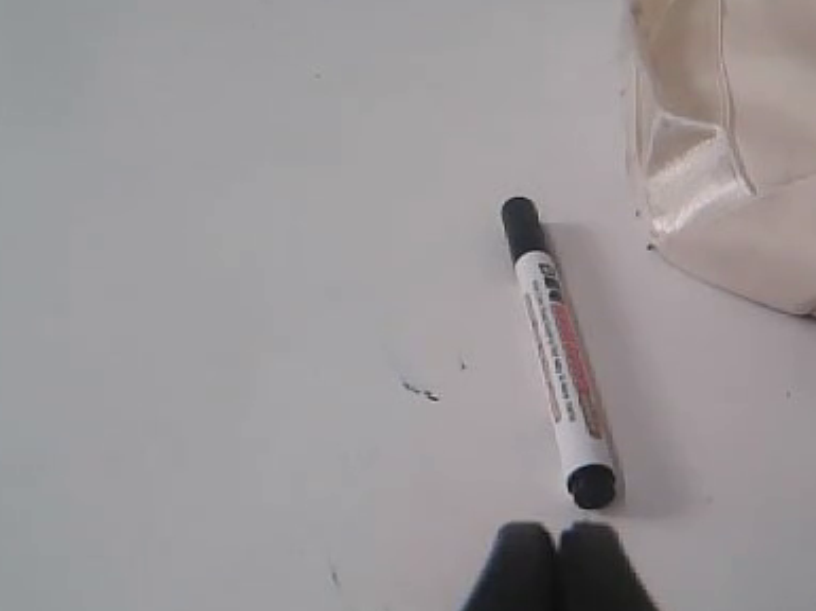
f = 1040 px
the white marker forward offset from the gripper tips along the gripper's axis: 0.200 m
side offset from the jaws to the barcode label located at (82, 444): no barcode label in view
